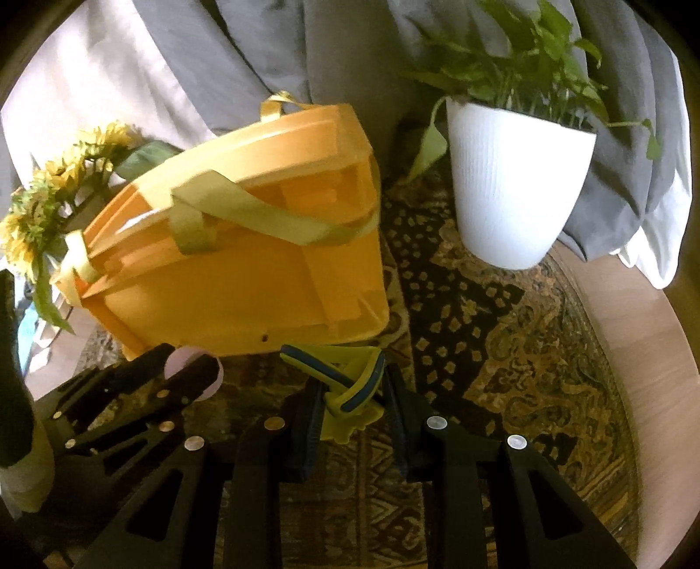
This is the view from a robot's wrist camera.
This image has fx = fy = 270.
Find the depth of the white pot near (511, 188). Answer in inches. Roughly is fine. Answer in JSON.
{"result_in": 7}
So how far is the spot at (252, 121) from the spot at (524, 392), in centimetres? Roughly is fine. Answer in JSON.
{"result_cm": 41}
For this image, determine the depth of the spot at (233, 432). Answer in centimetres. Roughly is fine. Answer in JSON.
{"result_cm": 17}
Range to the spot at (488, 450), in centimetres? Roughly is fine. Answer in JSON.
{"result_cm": 6}
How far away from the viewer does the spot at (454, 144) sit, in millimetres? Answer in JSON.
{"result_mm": 183}
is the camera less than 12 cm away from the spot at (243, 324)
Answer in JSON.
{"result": false}
